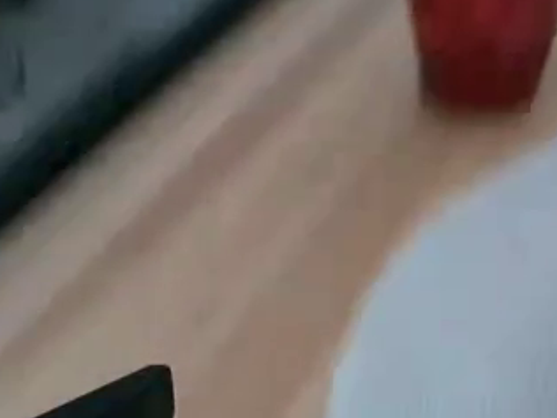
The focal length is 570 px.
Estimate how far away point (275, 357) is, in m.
0.23
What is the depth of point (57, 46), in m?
2.11
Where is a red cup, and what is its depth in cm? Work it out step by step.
Pixel: (483, 13)
Edge pixels: (416, 40), (552, 40)
Apparent span = 552 - 416 = 136 px
Physical span ≈ 6.5 cm
Distance from the camera = focal length × physical span / apparent span = 570 × 6.5 / 136 = 27.2 cm
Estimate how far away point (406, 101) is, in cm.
31.6
